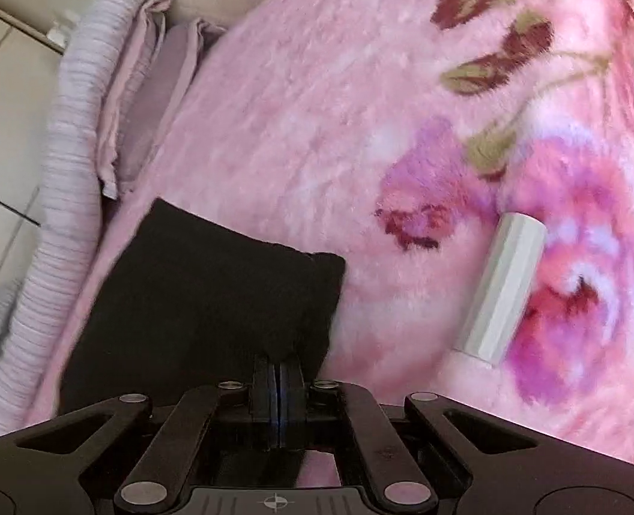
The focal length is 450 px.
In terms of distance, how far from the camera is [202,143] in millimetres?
562

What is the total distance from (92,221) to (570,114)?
84.6 cm

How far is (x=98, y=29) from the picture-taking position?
72.5 cm

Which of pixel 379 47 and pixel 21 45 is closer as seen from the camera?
pixel 379 47

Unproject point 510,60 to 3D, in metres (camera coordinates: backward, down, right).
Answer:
(-0.161, -0.081, 0.082)

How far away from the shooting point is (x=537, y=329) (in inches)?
5.49

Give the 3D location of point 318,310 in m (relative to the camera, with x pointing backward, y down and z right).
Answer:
(-0.182, 0.021, 0.001)

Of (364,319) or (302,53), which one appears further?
(302,53)

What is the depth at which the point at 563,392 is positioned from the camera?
149mm

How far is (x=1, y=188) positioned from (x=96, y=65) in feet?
4.864

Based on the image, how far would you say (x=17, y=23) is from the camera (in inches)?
64.48

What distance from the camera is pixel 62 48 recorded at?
5.929 ft

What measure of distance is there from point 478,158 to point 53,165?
2.663ft

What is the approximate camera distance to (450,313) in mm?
148

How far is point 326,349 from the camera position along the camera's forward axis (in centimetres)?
17.8

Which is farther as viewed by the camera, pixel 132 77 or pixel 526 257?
pixel 132 77

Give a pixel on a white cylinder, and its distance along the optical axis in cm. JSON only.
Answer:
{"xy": [505, 279], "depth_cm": 13.6}

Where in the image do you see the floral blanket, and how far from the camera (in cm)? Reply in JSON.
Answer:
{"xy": [397, 81], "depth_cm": 22.4}

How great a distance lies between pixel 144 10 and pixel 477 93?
87.0 cm
